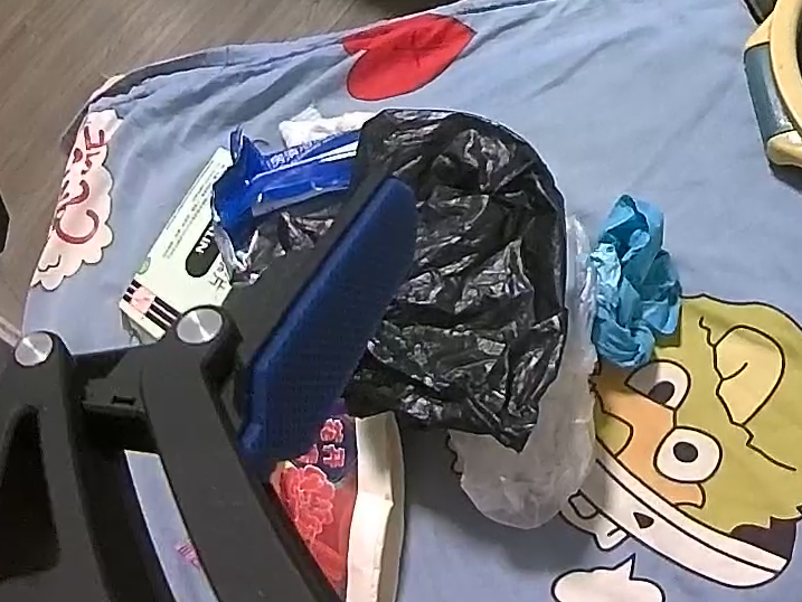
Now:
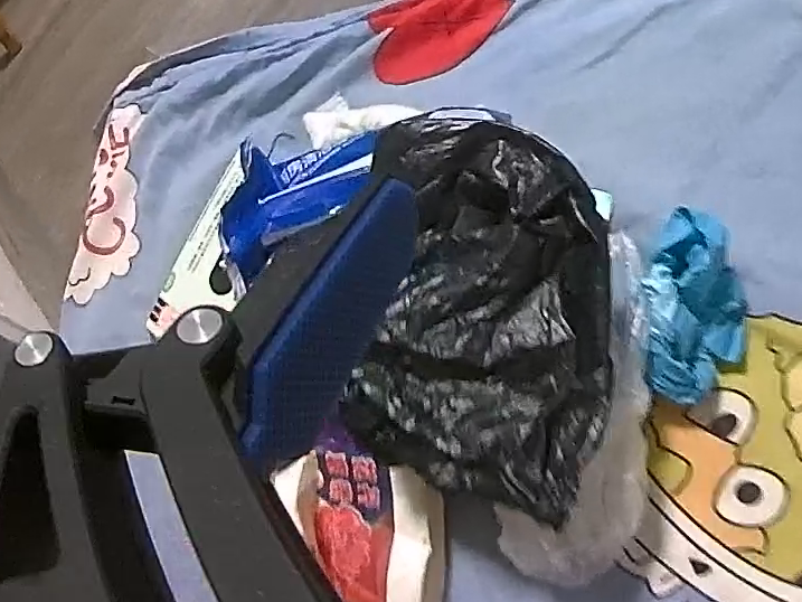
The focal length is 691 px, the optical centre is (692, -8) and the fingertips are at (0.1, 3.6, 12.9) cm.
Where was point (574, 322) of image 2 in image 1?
[534, 278]
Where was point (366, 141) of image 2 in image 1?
[346, 136]
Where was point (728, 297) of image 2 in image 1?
[665, 277]
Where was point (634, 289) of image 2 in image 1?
[584, 261]
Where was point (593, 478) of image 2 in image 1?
[547, 419]
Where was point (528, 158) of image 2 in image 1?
[496, 144]
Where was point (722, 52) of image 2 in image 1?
[659, 83]
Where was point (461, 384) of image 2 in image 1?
[433, 330]
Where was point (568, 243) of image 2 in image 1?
[530, 213]
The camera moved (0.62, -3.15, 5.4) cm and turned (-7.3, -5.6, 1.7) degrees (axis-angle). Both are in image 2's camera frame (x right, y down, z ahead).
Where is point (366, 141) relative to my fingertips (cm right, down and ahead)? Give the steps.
Same point in image 1: (346, 136)
Lens distortion: significant, but it mostly cancels in the depth
Corrected for the turn = (346, 136) rotated by (7.3, 5.6, -1.7) degrees = (435, 51)
Disparity in y = 51 - 141 = -90 px
Pixels from centre = 51 - (-8) = 59 px
Depth = (focal length * move down - pixels from centre * move ahead) / disparity = (691 * (-3.15) - 59 * 5.4) / (-90) = (-2176.65 - 318.6) / (-90) = -2495.25 / (-90) = 27.7 cm
Right of the camera: about -14.4 cm
Down from the camera: about 6.6 cm
From the fingertips = (right, down, depth) - fingertips = (-14.4, 6.6, 27.7) - (0.1, 3.6, 12.9) = (-14.5, 3.0, 14.8) cm
If I closed now, would that point be between the fingertips? no
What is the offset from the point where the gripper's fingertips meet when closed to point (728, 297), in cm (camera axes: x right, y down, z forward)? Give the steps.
Same point in image 1: (665, 277)
Lens distortion: significant, but it mostly cancels in the depth
Corrected for the turn = (665, 277) rotated by (7.3, 5.6, -1.7) degrees = (739, 179)
Disparity in y = 179 - 297 = -118 px
Pixels from centre = 179 - (-8) = 187 px
Depth = (focal length * move down - pixels from centre * move ahead) / disparity = (691 * (-3.15) - 187 * 5.4) / (-118) = (-2176.65 - 1009.8) / (-118) = -3186.45 / (-118) = 27.0 cm
Right of the camera: about 1.5 cm
Down from the camera: about 12.8 cm
From the fingertips = (right, down, depth) - fingertips = (1.5, 12.8, 27.0) - (0.1, 3.6, 12.9) = (1.4, 9.2, 14.1) cm
If I closed now, would that point be between the fingertips? no
